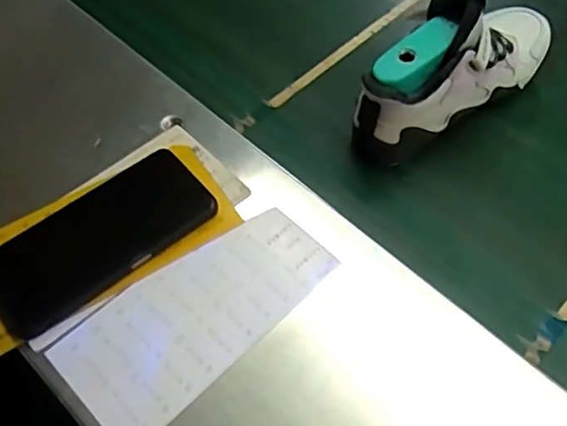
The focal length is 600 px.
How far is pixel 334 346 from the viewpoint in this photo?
1.338ft

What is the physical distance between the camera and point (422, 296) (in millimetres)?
428

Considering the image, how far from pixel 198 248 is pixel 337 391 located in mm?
146

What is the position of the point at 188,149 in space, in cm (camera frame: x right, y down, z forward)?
(-7.9, -5.3, 49.9)

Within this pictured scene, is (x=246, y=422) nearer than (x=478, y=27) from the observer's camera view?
Yes

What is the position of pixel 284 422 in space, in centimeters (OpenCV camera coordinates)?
(0.1, 13.3, 38.4)

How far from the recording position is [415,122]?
18.80 inches

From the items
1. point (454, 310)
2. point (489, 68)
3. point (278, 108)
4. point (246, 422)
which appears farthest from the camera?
point (278, 108)

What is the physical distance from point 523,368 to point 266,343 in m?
0.17

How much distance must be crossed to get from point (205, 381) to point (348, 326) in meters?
0.10

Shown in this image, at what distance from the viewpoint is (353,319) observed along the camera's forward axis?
419mm

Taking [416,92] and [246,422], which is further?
[416,92]

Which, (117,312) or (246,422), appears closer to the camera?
(246,422)

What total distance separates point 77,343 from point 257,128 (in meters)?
0.25

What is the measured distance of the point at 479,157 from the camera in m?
0.52

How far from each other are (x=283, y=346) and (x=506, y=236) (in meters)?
0.21

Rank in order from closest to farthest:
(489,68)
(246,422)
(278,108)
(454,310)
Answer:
(246,422) < (454,310) < (489,68) < (278,108)

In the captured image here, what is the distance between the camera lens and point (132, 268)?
1.429 ft

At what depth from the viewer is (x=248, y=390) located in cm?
39.2

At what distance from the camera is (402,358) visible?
406mm

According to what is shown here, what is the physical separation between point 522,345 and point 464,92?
20.2 centimetres

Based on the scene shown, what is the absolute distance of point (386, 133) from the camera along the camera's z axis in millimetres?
484

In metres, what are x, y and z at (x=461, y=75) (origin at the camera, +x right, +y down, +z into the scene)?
(0.139, -0.107, 0.466)
